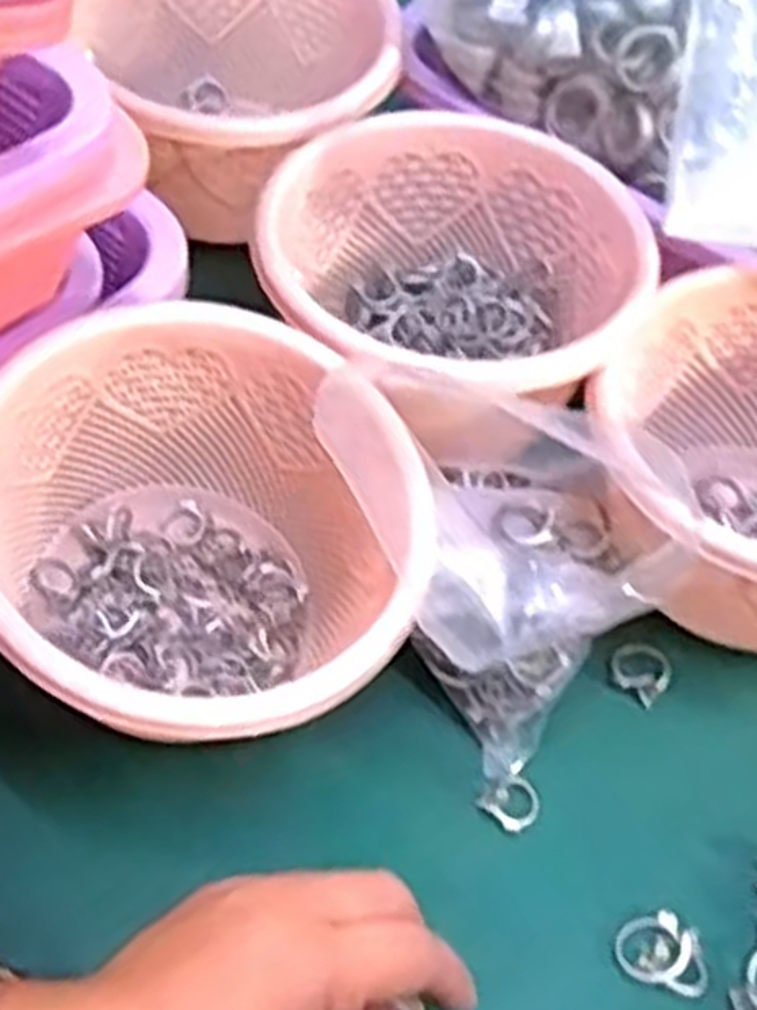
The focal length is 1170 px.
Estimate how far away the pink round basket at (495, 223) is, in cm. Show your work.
Edges: (313, 140), (579, 391)
True span ≈ 14.5 cm
Span in pixels = sqrt((579 - 313)^2 + (391 - 140)^2) = 366 px
Depth = focal length * true span / span in pixels = 1170 * 14.5 / 366 = 46.4 cm
